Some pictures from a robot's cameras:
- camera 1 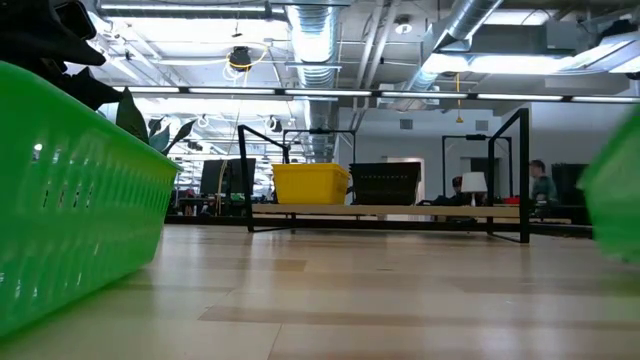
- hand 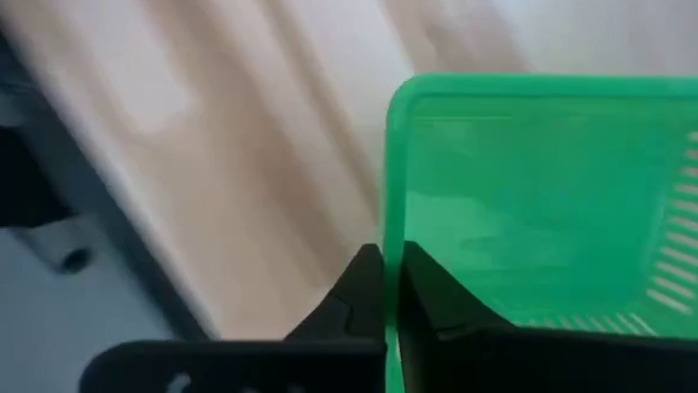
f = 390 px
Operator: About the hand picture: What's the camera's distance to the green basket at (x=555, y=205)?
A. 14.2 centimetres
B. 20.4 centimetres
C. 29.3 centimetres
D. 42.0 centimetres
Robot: A.
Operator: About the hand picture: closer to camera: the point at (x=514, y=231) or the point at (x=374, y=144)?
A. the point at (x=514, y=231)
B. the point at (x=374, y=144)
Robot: A.
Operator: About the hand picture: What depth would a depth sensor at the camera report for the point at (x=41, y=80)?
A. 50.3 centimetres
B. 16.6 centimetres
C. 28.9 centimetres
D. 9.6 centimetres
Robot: B.
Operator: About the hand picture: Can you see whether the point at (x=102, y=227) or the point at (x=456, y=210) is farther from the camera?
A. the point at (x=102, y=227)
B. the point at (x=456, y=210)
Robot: A.
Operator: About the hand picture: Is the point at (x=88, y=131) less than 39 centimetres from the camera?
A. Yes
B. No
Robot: A.
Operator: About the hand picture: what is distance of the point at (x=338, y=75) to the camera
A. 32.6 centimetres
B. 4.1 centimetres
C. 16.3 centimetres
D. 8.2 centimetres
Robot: C.
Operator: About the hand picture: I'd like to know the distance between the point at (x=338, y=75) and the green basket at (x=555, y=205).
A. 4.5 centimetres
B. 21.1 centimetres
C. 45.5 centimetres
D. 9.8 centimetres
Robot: D.
